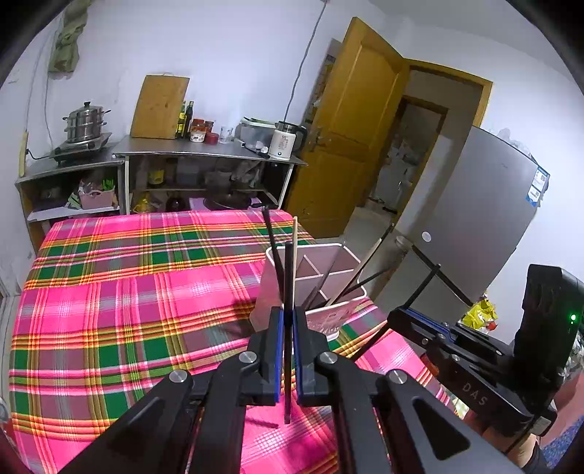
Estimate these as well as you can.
- I need the actual distance from the black chopstick at <289, 292> to the plaid tablecloth at <128, 284>, not the on-screen one. Give it in inches.
- approx 14.1 inches
- I need the actual distance from the spot at pixel <363, 174> to the spot at pixel <233, 226>, not the on-screen one. Give it in inches.
- approx 66.8 inches
- I need the actual distance from the spot at pixel <368, 74> to the spot at pixel <235, 142>, not the on-screen one. Give it in inches.
- approx 44.8 inches
- I need the actual distance from the spot at pixel <154, 228> to the spot at pixel <361, 315>, not the on-screen one. Give it in inches.
- approx 20.4 inches
- Next: the plaid tablecloth at <128, 284> or the black chopstick at <289, 292>, which is closer to the camera?
- It's the black chopstick.
- Could you check if the spot at pixel <240, 69> is closer to the camera than 33 inches? Reply YES or NO.
- NO
- Who is nearer to the camera, the spot at pixel <363, 174> or the spot at pixel <233, 226>?
- The closer one is the spot at pixel <233, 226>.
- Depth-wise, which is further back, the spot at pixel <235, 142> or the spot at pixel <154, 228>?
- The spot at pixel <235, 142> lies farther out.
